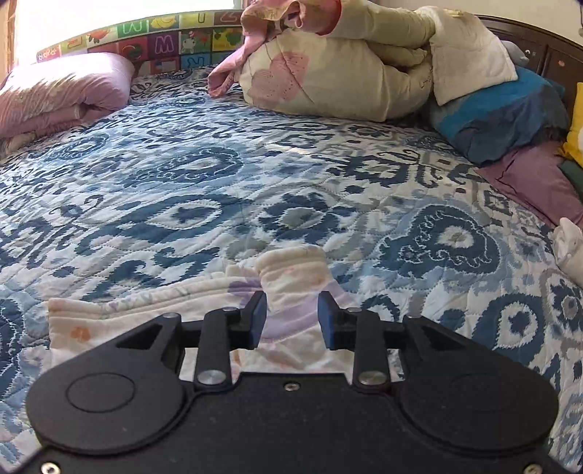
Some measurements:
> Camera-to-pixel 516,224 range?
roughly 0.367 meters
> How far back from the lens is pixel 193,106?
roughly 0.754 meters
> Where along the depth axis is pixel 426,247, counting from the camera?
roughly 0.301 meters
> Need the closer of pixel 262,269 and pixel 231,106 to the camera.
pixel 262,269
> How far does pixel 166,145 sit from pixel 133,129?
roughly 0.211 meters
